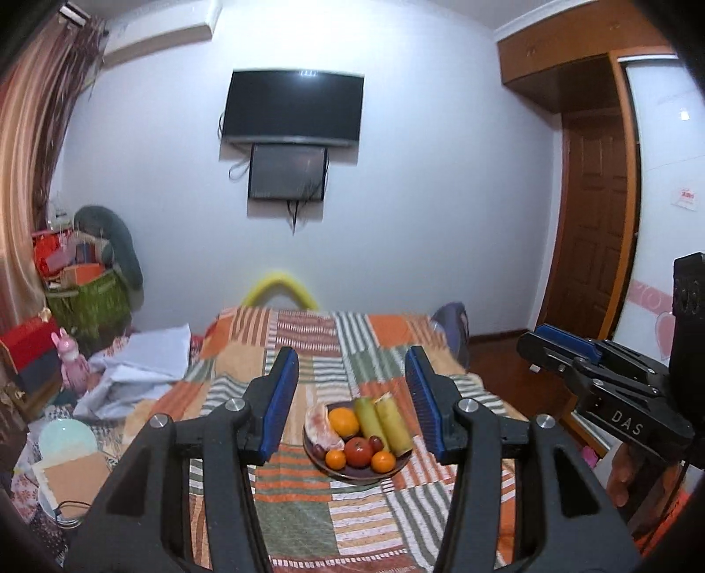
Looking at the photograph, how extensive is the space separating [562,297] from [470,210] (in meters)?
1.08

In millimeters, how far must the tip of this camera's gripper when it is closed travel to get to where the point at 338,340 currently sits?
644

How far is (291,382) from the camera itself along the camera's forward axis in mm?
98

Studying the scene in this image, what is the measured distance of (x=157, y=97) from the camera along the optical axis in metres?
0.98

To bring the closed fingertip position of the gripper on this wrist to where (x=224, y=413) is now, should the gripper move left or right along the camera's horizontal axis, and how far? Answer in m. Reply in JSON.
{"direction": "left", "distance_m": 0.039}

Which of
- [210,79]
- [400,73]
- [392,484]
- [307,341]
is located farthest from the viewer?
[400,73]

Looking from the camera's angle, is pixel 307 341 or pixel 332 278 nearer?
pixel 307 341

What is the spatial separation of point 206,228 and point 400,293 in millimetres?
1215

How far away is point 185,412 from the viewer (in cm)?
38.2

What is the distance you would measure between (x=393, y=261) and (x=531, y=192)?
50.55 inches

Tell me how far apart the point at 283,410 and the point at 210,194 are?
148.7 centimetres

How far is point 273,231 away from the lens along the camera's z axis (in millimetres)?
1402

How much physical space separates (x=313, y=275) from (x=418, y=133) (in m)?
1.05

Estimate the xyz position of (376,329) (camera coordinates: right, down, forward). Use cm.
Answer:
(6.7, 13.3, 79.2)

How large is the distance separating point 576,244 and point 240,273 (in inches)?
92.82

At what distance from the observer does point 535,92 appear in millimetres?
1293

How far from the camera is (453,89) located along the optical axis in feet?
4.42

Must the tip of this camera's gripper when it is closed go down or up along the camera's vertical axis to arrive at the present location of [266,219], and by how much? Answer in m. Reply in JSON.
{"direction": "up", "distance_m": 0.383}

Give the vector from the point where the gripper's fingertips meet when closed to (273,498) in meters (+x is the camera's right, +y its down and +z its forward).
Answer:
(-0.117, 0.277, 0.160)

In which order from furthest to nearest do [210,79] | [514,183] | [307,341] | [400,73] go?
[514,183] → [400,73] → [210,79] → [307,341]

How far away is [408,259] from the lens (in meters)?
1.63

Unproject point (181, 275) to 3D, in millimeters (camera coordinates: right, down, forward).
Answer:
(-992, -52, 1337)

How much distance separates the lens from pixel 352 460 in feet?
1.17

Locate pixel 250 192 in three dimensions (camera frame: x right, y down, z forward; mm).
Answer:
(-523, -461, 1241)

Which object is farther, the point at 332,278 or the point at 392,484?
the point at 332,278

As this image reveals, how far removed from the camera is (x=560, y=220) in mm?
1686
